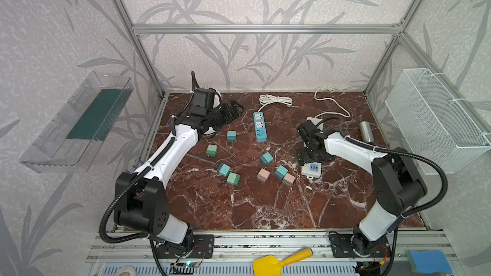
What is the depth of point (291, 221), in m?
0.816
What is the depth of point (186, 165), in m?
0.963
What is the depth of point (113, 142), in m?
0.883
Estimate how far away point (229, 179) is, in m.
0.896
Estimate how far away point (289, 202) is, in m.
0.857
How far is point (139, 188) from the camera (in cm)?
47.7
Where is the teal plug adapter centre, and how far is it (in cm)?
(267, 158), 95.9 cm
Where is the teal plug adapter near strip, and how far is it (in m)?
(231, 136), 1.032 m
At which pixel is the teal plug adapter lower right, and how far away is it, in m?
(281, 171), 0.918 m
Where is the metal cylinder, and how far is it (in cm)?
(367, 134), 102.7 cm
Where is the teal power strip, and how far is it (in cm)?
(259, 122), 107.5 cm
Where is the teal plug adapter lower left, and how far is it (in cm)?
(224, 169), 92.5 cm
